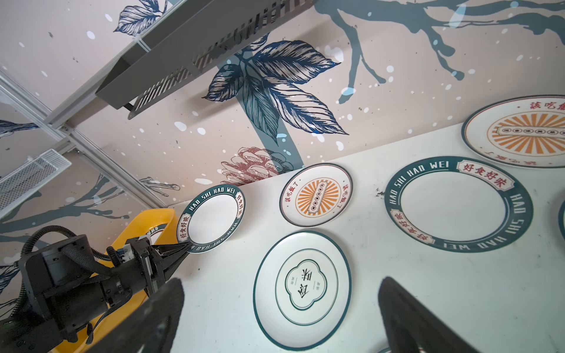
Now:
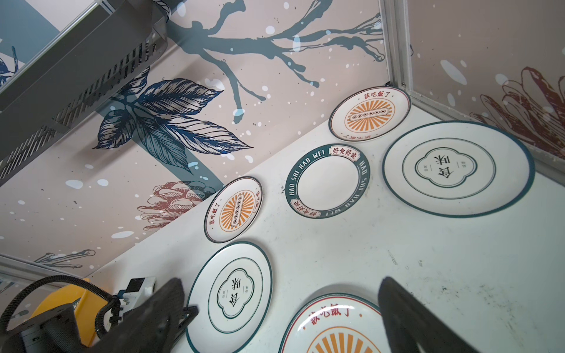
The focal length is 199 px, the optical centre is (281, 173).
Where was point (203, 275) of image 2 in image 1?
[275, 251]
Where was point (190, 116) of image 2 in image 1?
[296, 85]
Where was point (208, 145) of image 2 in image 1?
[303, 120]
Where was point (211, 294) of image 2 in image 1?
[279, 275]
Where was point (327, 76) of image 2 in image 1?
[480, 68]
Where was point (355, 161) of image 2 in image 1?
[502, 191]
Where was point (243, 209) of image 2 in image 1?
[324, 199]
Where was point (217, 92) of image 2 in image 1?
[333, 63]
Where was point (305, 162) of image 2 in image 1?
[416, 170]
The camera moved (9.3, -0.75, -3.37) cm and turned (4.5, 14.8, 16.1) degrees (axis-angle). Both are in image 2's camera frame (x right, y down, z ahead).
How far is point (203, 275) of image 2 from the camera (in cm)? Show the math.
Same point in image 1: (275, 251)
Lens distortion: small, but non-square pixels can throw off triangulation
Depth by eye ≈ 41.9 cm
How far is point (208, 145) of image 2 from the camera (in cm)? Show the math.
Same point in image 1: (303, 120)
Lens distortion: small
Corrected for the turn = (303, 120) rotated by (-4.5, -14.8, -16.1) degrees = (239, 139)
Parallax in x = 239 - 208 = 31 px
Pixels from centre = 239 - 281 = -42 px
Depth = (focal length · move right - pixels from centre · move ahead) / parallax = (199 · 9.3 - (-42) · (-3.37)) / 31 = (1850.7 - 141.54) / 31 = 1709.16 / 31 = 55.1 cm
